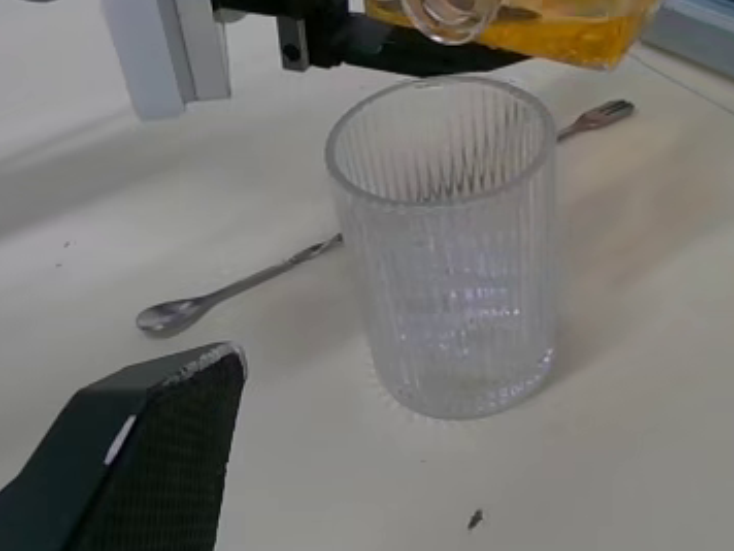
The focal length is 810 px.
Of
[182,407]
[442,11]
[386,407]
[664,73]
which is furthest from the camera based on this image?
[664,73]

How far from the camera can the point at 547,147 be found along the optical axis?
22.7 cm

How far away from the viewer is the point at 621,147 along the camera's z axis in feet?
1.247

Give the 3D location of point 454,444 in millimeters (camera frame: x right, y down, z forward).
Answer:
(30, 57, 272)

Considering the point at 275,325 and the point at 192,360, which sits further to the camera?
the point at 275,325

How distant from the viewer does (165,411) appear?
80 millimetres

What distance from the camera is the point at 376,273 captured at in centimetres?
24.7

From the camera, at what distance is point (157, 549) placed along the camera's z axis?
0.076 meters

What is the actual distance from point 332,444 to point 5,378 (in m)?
0.136

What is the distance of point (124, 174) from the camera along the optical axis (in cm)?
41.9

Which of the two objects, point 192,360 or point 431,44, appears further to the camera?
point 431,44

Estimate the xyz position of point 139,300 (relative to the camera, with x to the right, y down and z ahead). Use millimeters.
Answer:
(-94, 11, 347)

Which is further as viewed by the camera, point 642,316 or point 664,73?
point 664,73

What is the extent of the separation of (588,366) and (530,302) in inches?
1.98

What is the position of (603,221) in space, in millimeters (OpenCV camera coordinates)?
(102, -23, 344)

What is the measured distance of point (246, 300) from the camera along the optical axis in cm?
33.8

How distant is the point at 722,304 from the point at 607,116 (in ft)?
0.446

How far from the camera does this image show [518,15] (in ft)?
0.755

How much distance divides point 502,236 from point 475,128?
2.12 inches

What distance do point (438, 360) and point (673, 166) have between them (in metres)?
0.172

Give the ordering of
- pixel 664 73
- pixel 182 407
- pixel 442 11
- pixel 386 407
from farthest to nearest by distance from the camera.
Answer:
pixel 664 73 > pixel 386 407 > pixel 442 11 > pixel 182 407

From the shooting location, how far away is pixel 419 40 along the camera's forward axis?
265 millimetres

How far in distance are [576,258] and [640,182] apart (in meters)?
0.059
